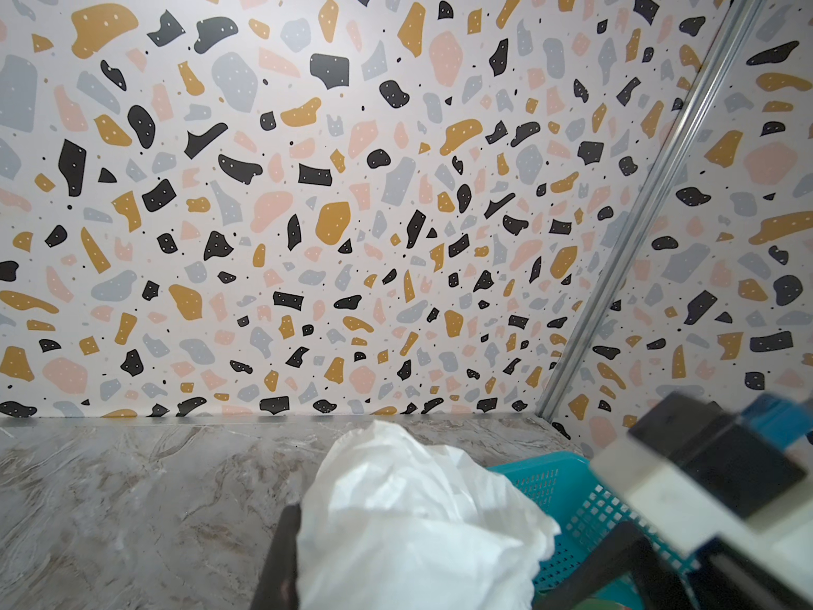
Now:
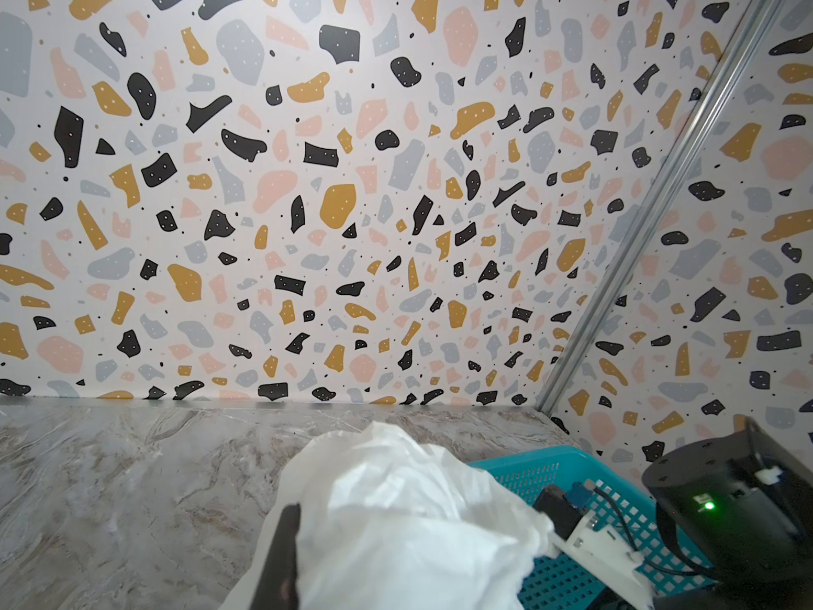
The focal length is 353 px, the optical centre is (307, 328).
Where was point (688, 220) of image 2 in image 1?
[677, 225]
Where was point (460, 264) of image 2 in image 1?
[455, 275]
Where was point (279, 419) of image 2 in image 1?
[281, 433]
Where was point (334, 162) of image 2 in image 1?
[328, 181]
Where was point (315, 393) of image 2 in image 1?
[316, 406]
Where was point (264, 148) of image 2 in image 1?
[259, 171]
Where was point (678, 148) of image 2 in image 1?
[663, 156]
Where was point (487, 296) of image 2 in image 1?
[482, 304]
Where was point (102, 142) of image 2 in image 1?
[104, 171]
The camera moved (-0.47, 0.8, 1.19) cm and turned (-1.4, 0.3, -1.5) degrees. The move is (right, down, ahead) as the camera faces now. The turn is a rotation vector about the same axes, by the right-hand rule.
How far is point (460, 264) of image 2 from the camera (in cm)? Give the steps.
In image 1: (455, 275)
Lens distortion: small
With the camera's turn undone = (455, 275) rotated by (1.4, -0.3, 1.5) degrees = (455, 270)
Shift in y = 270 − 264 = 6 px, too small to triangulate
Depth by eye ≈ 64.4 cm
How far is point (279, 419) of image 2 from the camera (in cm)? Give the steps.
In image 1: (281, 433)
Lens distortion: small
With the camera's turn undone = (281, 433) rotated by (1.4, -0.3, 1.5) degrees = (277, 423)
Shift in y = 423 − 419 = 4 px, too small to triangulate
Depth by eye ≈ 59.0 cm
